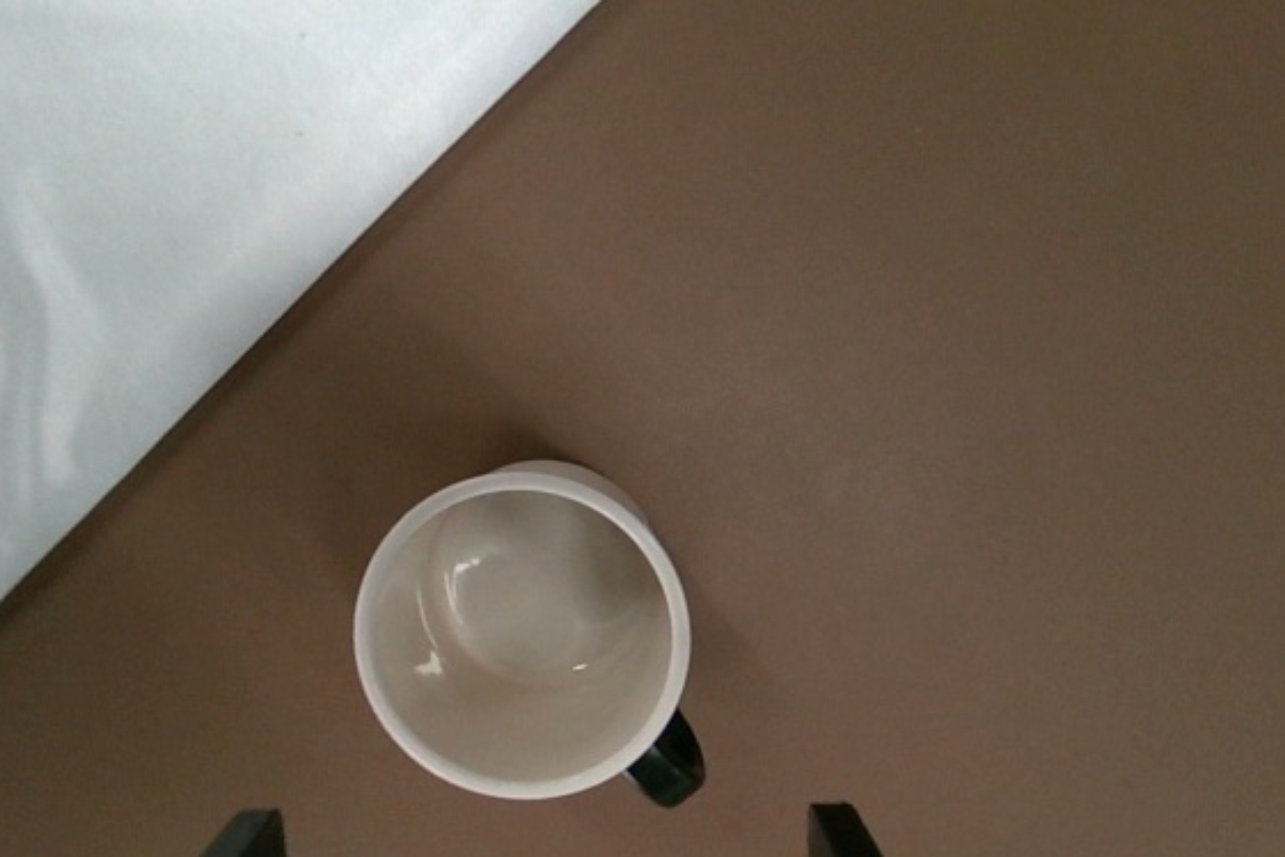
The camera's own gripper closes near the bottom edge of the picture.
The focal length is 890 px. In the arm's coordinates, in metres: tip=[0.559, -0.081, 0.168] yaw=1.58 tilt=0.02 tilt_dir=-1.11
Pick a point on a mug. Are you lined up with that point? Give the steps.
Mug: at (521, 629)
Spot straight below the gripper: (584, 597)
Error right in the picture: about -0.024 m
Error up in the picture: about -0.012 m
Picture right, in the arm's axes = (cos(yaw), sin(yaw)) = (cos(1.58), sin(1.58)) = (-0.009, 1.000)
Picture up, in the arm's axes = (-sin(yaw), cos(yaw)) = (-1.000, -0.009)
Move = error right * picture right + error up * picture up = -0.024 * (-0.009, 1.000) + (-0.012) * (-1.000, -0.009) = (0.012, -0.024) m
Target = tip + move = (0.559, -0.081) + (0.012, -0.024) = (0.571, -0.105) m
Length of the move = sqrt(0.012^2 + (-0.024)^2) = 0.027 m
Lined up (within 0.02 m)? 0.027 >= 0.02, so no
